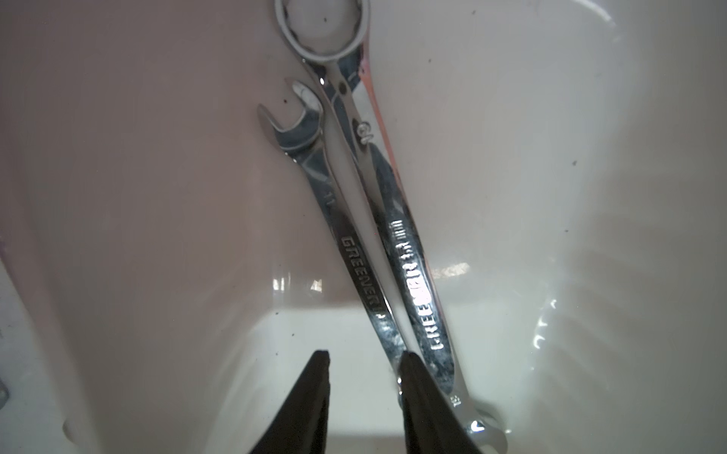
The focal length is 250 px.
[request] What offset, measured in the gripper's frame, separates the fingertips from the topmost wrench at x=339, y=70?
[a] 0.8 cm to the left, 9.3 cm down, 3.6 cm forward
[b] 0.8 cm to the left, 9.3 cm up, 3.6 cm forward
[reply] [b] 0.8 cm to the left, 9.3 cm up, 3.6 cm forward
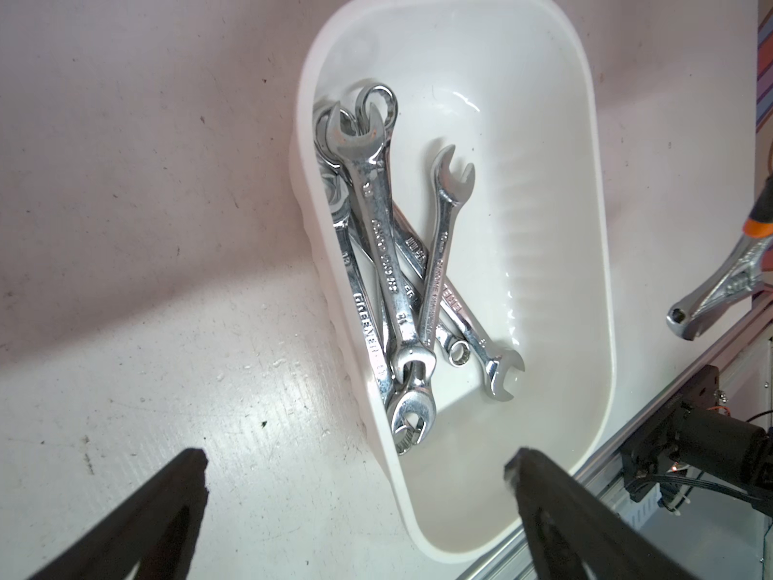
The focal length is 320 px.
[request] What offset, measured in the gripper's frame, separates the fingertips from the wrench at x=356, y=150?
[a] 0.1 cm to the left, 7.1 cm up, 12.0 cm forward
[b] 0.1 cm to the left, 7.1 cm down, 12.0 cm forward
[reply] [a] 0.1 cm to the left, 7.1 cm up, 12.0 cm forward
